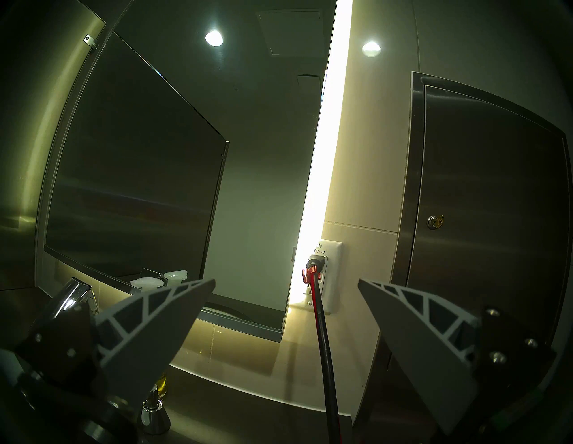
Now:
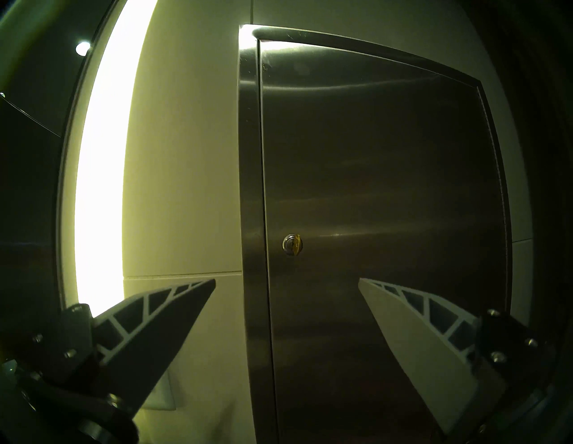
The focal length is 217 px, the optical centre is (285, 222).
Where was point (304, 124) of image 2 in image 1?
[451, 147]
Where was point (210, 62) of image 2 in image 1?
[393, 96]
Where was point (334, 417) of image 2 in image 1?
hidden
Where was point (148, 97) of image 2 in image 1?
[352, 113]
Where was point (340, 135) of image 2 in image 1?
[472, 158]
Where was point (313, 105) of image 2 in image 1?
[457, 135]
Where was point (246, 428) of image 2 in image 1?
[371, 342]
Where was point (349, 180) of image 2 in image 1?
[474, 189]
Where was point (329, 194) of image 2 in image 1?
[461, 195]
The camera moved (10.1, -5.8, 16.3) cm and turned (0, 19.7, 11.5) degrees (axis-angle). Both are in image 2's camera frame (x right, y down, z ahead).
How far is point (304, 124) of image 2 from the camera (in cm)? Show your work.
Match in image 1: (451, 147)
Lens distortion: too large to triangulate
Estimated depth ≈ 24.1 cm
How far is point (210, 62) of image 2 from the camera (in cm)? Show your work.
Match in image 1: (393, 96)
Lens distortion: too large to triangulate
Estimated depth ≈ 23.2 cm
